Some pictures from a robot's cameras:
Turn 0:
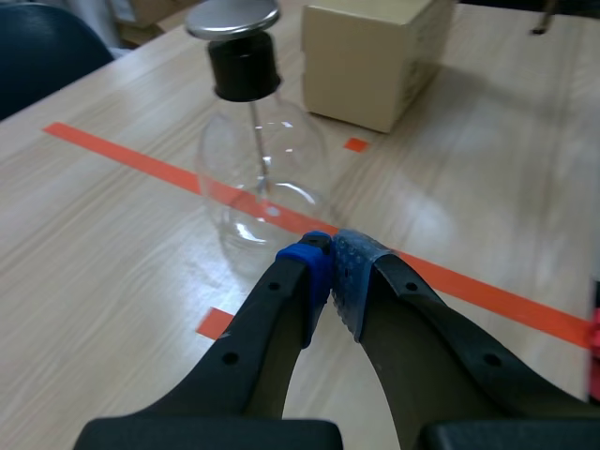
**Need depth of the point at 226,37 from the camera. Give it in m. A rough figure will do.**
0.17

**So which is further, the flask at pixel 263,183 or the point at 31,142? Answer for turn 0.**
point at 31,142

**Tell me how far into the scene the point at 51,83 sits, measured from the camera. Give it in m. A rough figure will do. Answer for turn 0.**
0.49

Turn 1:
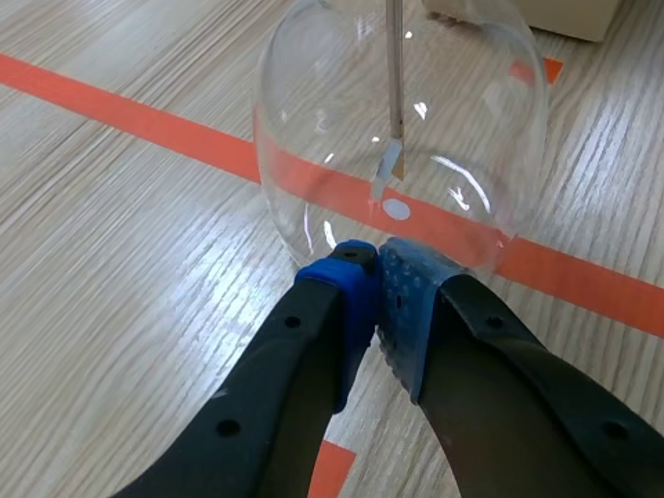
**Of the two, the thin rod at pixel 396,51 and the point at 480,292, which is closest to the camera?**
point at 480,292

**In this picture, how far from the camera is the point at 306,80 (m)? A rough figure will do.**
0.14

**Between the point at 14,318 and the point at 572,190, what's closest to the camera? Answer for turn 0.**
point at 14,318

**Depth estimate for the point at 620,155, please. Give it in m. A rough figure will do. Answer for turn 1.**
0.23

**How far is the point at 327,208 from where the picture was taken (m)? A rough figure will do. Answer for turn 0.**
0.30

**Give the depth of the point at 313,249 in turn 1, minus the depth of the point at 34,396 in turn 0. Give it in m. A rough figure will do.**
-0.04

